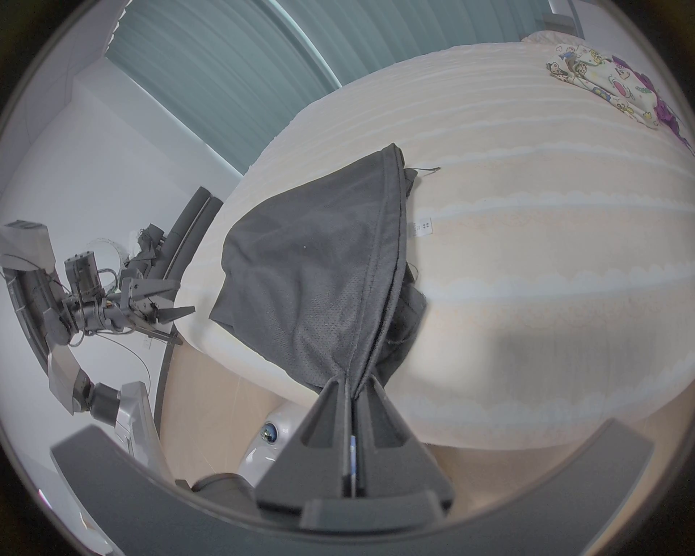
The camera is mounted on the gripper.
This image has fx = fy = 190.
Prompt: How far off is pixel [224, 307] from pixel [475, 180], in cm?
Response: roughly 33.5 cm

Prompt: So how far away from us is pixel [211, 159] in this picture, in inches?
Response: roughly 62.9 in

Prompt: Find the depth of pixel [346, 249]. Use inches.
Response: roughly 5.7 in

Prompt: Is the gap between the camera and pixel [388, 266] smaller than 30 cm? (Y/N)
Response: Y

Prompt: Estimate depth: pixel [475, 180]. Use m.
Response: roughly 0.141 m

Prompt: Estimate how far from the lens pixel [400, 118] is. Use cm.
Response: roughly 26.1 cm

